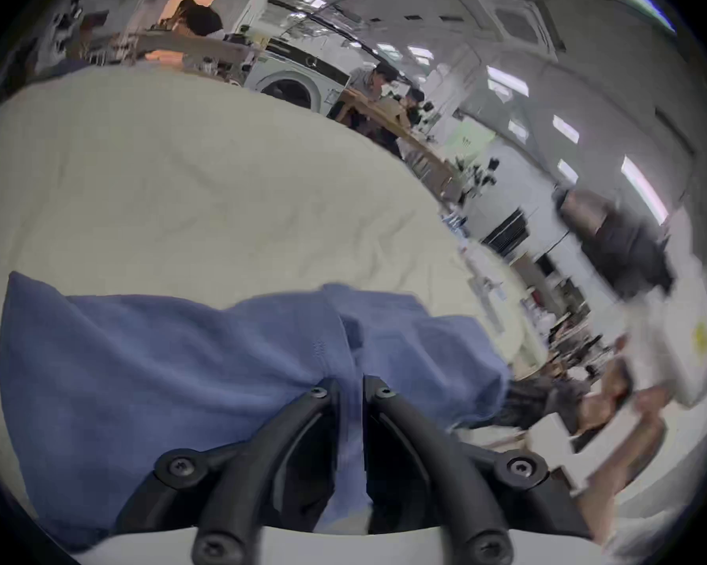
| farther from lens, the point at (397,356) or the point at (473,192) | The point at (473,192) |
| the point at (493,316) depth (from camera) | 1.6 ft |
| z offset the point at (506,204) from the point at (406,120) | 7.0 ft |
